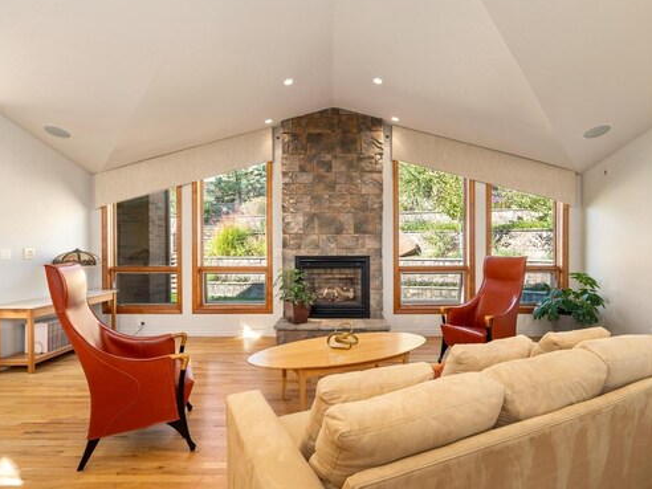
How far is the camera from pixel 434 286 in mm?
5956

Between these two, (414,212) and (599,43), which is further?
(414,212)

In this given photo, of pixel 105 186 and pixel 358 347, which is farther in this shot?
pixel 105 186

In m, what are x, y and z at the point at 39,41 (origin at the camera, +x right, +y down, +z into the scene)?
(-2.26, -1.60, 3.34)

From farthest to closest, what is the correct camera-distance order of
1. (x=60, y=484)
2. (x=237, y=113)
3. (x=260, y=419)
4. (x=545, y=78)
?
(x=237, y=113) > (x=545, y=78) > (x=60, y=484) > (x=260, y=419)

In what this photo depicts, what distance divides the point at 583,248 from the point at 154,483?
5785 millimetres

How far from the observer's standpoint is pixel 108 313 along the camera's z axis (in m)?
5.86

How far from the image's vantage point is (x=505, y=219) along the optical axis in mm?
5928

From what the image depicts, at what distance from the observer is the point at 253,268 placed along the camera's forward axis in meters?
5.97

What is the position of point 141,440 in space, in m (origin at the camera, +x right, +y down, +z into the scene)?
(-1.22, 1.30, 2.75)

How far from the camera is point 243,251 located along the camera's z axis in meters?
6.02

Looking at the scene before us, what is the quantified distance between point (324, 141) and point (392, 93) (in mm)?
1295

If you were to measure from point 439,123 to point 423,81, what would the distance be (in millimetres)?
1026

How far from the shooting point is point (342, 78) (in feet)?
16.0

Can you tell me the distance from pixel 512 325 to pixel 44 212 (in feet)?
17.5

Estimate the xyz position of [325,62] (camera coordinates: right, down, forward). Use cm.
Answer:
(-1, -196, 454)

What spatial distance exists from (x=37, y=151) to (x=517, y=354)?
17.4 feet

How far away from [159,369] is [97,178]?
4.18 metres

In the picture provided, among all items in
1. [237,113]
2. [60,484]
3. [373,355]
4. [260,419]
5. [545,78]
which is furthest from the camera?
[237,113]

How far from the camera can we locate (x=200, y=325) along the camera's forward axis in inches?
232

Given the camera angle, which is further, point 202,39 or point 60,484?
point 202,39

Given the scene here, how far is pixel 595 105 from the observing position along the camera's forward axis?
409 centimetres

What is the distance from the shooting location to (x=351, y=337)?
3526 mm
